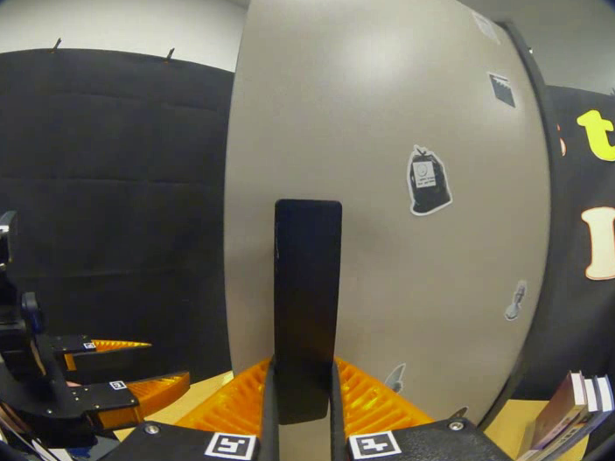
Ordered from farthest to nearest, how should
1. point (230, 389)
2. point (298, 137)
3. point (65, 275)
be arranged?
point (65, 275) → point (298, 137) → point (230, 389)

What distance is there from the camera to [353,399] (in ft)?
0.324

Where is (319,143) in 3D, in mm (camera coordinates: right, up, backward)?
(8, 60, -164)

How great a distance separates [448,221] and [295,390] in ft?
0.550

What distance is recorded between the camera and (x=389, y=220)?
0.588ft

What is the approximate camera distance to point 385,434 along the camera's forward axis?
0.215ft

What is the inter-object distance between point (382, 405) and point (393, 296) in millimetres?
104

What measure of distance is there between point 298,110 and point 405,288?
0.155 meters

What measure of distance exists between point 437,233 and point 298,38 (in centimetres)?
19.4

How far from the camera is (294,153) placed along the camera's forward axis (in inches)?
6.29

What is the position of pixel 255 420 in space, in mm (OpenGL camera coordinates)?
(-20, -84, -84)

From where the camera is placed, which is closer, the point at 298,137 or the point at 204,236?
the point at 298,137

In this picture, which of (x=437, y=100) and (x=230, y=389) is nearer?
(x=230, y=389)

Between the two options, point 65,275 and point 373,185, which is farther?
point 65,275

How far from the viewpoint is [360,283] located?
0.177 metres

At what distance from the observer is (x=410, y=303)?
0.627ft

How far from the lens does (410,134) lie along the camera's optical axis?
0.585ft

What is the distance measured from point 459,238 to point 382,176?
8.8cm

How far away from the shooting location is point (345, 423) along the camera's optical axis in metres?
0.080

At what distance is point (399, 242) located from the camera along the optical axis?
183mm

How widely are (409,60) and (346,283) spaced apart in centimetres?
20.2

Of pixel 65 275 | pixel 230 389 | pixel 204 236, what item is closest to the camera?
pixel 230 389

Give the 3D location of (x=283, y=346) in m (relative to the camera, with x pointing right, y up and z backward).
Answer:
(-0.011, -0.065, -0.126)
